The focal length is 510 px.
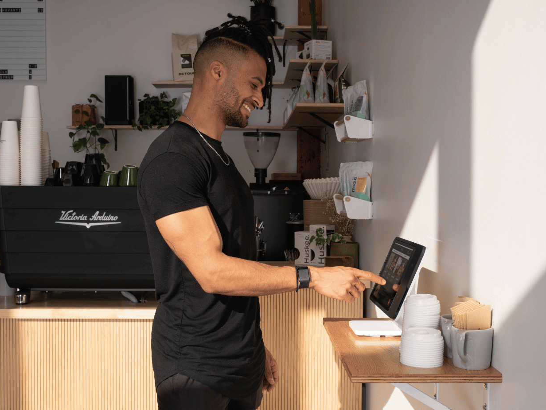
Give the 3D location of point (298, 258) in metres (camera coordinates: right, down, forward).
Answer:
(0.12, 0.25, 2.38)

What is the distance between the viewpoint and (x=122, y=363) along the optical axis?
2.03 m

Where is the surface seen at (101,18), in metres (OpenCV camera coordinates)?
(-1.49, -1.62, 4.47)

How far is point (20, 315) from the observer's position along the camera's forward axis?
1961 millimetres

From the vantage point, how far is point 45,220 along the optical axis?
1872 mm

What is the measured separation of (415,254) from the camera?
1290mm

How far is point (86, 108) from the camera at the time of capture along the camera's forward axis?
4.31 m

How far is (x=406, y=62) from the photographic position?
5.24ft

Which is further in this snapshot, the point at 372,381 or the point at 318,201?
the point at 318,201

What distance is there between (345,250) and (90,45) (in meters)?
3.28

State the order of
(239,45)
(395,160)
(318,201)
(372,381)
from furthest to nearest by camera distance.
(318,201) → (395,160) → (239,45) → (372,381)

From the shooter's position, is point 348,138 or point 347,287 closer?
point 347,287

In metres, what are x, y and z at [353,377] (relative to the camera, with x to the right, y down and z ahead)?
(0.16, 0.34, 1.00)

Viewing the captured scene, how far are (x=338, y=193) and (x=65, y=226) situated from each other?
1.23 meters

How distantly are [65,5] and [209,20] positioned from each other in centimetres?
126

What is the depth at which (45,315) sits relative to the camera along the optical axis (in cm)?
197

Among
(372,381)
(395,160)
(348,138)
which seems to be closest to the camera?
(372,381)

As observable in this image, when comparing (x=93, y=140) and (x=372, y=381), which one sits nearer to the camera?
(x=372, y=381)

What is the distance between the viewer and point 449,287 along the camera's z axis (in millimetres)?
1276

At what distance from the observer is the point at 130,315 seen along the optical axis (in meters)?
1.98

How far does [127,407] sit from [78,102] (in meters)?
3.17

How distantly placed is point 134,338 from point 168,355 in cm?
88

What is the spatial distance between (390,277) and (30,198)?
1304 millimetres
